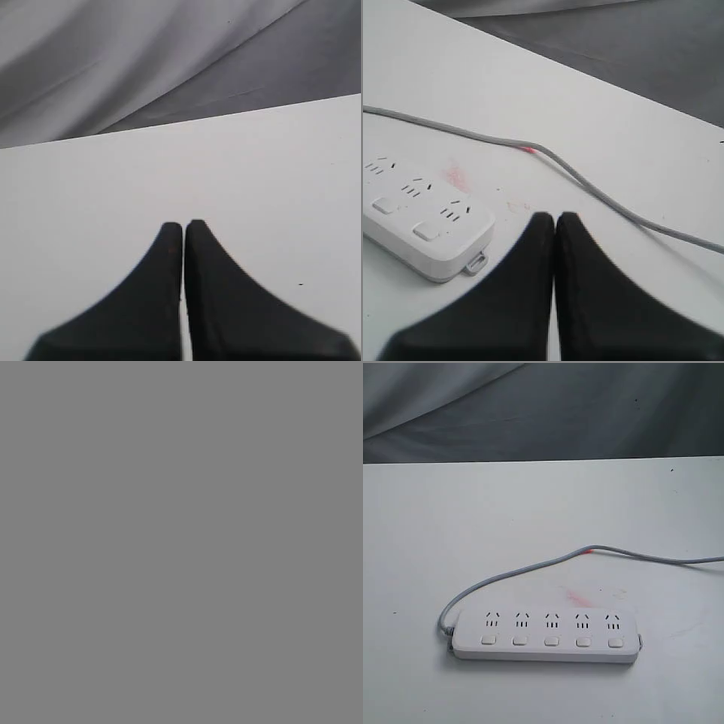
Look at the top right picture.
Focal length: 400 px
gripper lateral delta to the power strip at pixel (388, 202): 126 millimetres left.
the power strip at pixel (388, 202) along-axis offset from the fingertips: 181 millimetres.
